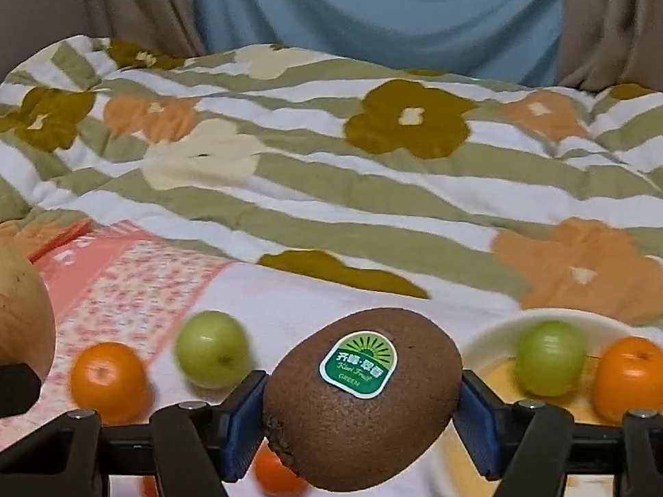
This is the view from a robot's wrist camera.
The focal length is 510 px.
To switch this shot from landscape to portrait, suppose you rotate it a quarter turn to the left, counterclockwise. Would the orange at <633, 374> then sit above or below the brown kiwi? above
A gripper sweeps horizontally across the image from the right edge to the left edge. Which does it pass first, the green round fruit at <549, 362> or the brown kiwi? the green round fruit
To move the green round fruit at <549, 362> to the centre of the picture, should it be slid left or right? left
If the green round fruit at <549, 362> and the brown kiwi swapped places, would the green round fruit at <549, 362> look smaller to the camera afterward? no
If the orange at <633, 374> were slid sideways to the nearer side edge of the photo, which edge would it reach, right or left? right
